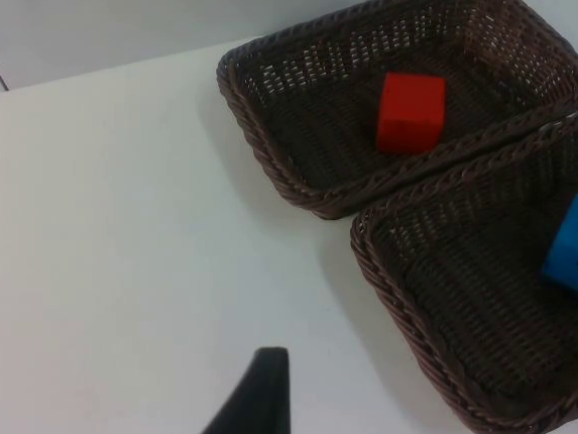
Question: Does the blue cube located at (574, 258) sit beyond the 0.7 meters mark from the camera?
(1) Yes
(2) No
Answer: 2

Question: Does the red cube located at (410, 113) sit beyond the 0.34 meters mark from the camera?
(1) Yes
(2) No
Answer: 1

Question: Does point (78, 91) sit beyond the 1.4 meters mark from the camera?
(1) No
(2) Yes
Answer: 1

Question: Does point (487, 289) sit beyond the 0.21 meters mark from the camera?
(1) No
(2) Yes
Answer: 2

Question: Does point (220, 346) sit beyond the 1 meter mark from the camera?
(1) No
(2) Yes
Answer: 1

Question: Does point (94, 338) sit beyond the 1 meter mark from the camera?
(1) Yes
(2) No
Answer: 2

